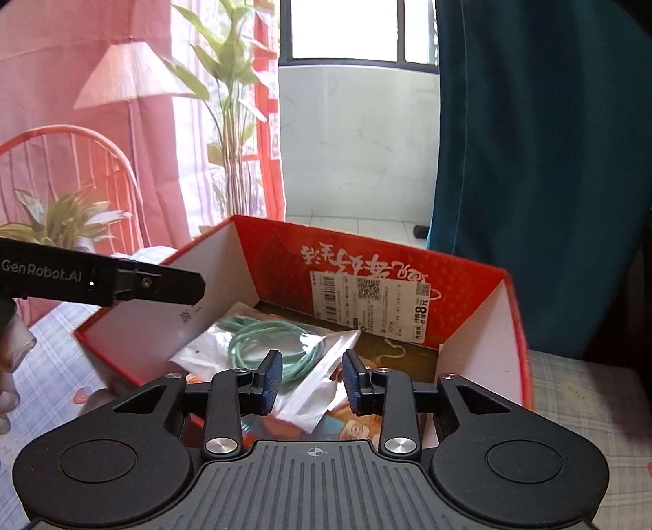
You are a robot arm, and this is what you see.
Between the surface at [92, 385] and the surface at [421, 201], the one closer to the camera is the surface at [92, 385].
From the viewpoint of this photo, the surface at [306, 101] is 1597 mm away.
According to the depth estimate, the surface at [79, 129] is 351 mm from the camera.
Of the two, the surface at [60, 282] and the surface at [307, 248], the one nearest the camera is the surface at [60, 282].
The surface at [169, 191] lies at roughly 590 mm from the camera.
